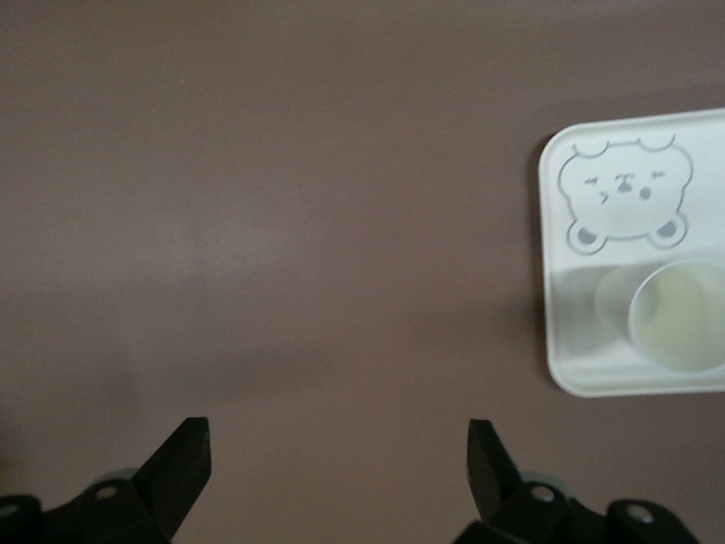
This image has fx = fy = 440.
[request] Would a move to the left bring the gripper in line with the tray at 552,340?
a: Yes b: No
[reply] b
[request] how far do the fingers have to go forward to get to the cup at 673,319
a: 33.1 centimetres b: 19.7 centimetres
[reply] b
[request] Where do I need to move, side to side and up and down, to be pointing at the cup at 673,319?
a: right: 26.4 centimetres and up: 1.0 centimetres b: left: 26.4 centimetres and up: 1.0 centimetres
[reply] a
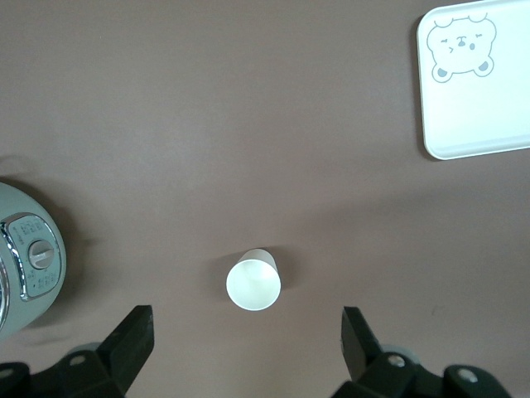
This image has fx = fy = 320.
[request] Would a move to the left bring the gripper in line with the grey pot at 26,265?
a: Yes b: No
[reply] a
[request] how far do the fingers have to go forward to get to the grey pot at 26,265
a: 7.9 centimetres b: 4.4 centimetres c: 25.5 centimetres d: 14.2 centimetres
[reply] c
